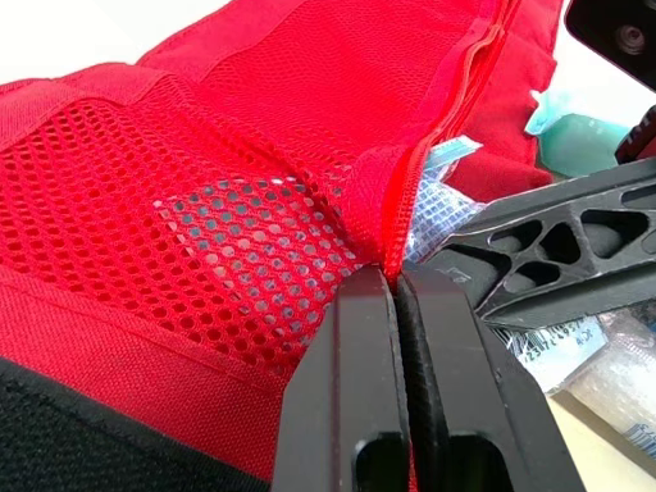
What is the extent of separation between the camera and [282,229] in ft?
0.382

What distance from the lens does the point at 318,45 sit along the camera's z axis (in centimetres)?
18.5

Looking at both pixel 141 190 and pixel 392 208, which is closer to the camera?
pixel 392 208

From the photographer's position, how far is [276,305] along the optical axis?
101mm

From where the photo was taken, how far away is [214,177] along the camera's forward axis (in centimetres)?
12.1

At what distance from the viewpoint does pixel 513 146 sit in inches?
8.04

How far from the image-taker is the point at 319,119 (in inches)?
6.03

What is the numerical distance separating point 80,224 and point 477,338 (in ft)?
0.288

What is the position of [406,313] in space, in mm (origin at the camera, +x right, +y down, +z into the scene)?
(11, 10, 72)

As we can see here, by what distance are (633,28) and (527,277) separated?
0.078 metres

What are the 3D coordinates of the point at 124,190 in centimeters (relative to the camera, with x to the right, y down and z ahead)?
(-4.7, -1.3, 11.6)

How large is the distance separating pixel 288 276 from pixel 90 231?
0.045 metres

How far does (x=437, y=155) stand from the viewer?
104 mm

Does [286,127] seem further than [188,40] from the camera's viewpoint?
No

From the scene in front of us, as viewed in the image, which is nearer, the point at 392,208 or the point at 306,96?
the point at 392,208

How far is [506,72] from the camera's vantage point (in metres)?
0.230

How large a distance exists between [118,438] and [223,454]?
0.055 ft

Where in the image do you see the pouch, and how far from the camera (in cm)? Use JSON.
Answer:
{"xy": [227, 101], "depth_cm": 15.5}
